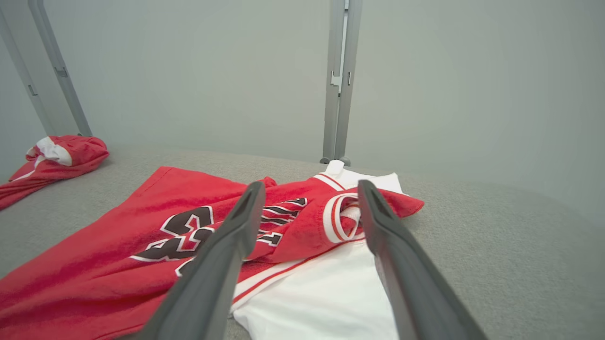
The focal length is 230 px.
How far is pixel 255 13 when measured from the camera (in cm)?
62.6

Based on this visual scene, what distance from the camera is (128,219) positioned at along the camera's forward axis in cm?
25.2

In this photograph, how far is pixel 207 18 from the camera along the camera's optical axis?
2.149 feet

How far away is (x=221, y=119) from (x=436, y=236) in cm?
72.1

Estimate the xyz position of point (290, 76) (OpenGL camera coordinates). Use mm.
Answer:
(-33, 271, -685)

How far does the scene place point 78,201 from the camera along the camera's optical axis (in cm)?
32.5

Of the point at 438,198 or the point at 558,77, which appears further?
the point at 558,77

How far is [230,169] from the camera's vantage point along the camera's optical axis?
415mm

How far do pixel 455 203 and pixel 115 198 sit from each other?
50.1 cm

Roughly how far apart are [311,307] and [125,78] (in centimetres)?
96.9

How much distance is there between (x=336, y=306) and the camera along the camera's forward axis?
19.5 centimetres

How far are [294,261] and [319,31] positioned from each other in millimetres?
603

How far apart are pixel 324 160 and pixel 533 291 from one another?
0.607 metres

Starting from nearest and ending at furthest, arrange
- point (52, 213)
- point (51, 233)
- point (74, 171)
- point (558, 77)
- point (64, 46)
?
point (51, 233) → point (52, 213) → point (74, 171) → point (558, 77) → point (64, 46)

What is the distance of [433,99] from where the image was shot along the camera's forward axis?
2.095ft

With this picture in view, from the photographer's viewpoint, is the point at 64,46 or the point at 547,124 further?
the point at 64,46

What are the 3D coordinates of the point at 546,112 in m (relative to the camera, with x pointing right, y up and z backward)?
(0.648, 0.150, -0.588)

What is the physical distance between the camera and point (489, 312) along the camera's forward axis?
0.199 m

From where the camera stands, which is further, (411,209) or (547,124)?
(547,124)

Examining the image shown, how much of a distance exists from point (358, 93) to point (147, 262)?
2.091 feet

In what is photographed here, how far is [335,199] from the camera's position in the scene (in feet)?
0.773

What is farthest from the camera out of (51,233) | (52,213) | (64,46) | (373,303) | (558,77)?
(64,46)

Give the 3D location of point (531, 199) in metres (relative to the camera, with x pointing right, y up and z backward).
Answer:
(0.381, -0.050, -0.371)
